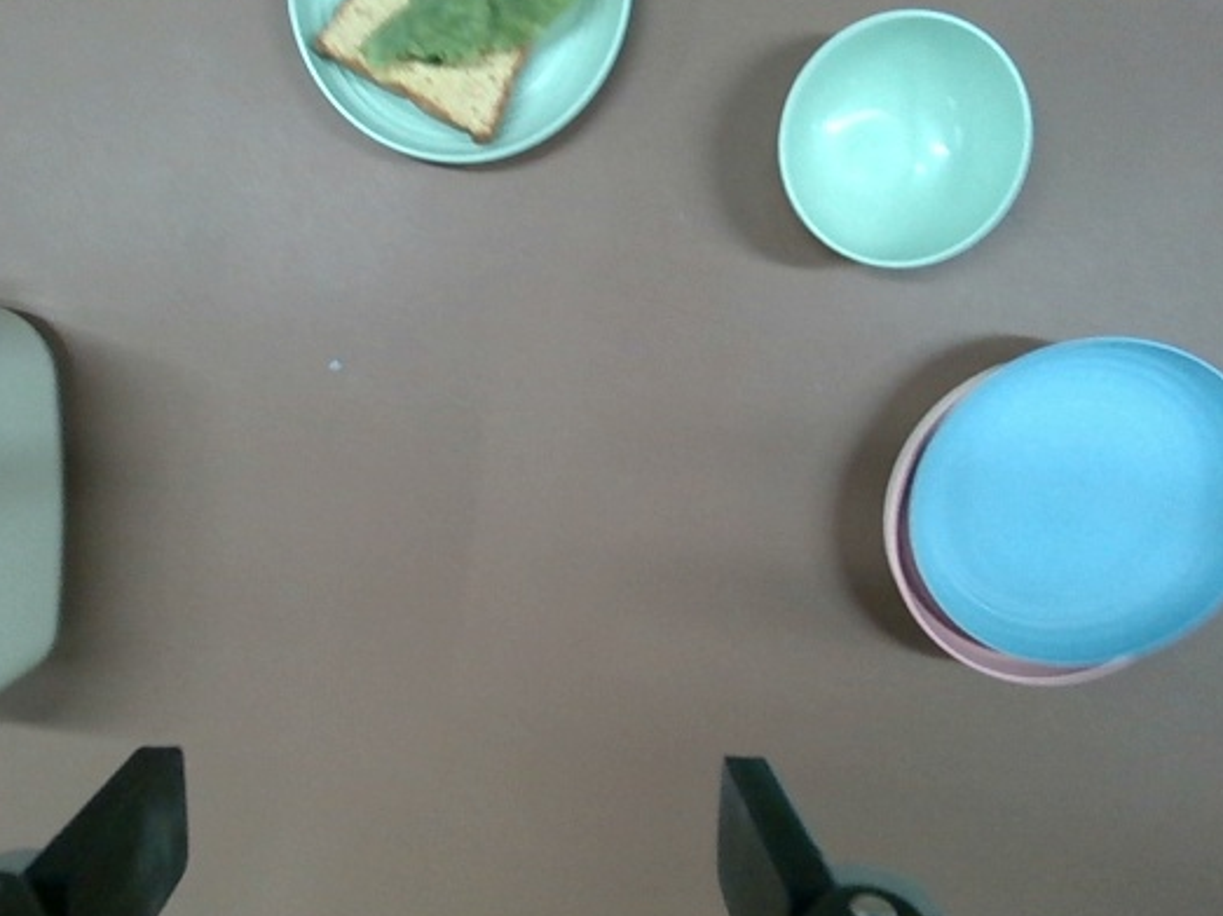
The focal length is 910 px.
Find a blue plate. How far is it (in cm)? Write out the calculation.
Position in the image: (1083, 488)
Edge pixels: (1081, 340), (1081, 661)
Apparent size = 661 - 340 = 321 px
Physical size ≈ 19.5 cm
Depth = focal length · physical size / apparent size = 910 · 19.5 / 321 = 55.3 cm
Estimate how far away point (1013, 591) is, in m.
0.56
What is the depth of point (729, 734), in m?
0.61
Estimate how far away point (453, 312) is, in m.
0.57
